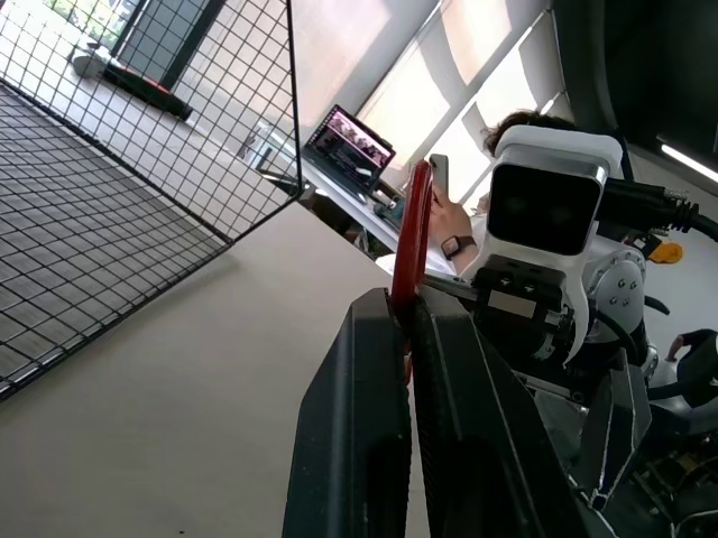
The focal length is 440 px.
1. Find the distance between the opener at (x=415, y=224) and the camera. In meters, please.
0.084 meters
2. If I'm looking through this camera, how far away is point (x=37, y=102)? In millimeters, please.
342 millimeters
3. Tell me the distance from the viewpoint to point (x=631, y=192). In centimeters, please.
16.1 centimeters
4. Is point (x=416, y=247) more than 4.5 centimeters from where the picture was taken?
yes
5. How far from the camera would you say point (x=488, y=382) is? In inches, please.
2.6 inches
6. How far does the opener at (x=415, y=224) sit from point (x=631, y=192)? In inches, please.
4.7 inches
